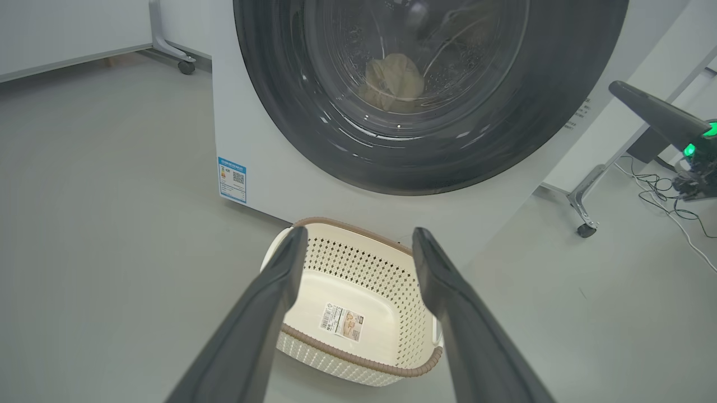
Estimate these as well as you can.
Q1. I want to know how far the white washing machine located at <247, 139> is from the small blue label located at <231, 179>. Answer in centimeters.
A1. 12.2 cm

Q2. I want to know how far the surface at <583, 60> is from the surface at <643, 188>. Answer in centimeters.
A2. 219.5 cm

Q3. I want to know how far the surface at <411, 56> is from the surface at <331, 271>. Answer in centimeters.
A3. 41.6 cm

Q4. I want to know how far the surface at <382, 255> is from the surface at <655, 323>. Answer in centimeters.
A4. 90.4 cm

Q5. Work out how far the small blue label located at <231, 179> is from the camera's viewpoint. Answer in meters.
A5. 0.585 m

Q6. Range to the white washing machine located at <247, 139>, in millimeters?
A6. 510 mm

